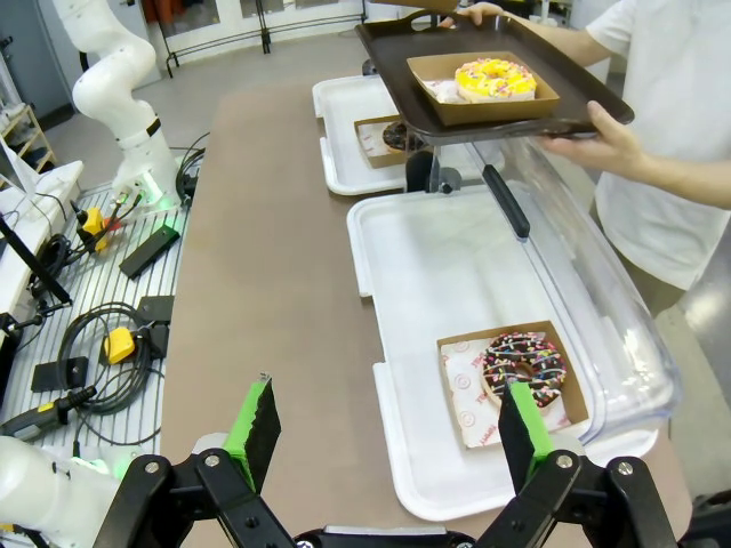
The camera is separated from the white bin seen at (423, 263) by 0.565 m.
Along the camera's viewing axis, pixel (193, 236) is 0.647 m out.
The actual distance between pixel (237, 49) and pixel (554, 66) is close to 4.118 m.
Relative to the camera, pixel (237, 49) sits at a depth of 3.693 m.
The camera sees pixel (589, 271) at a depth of 0.317 m.
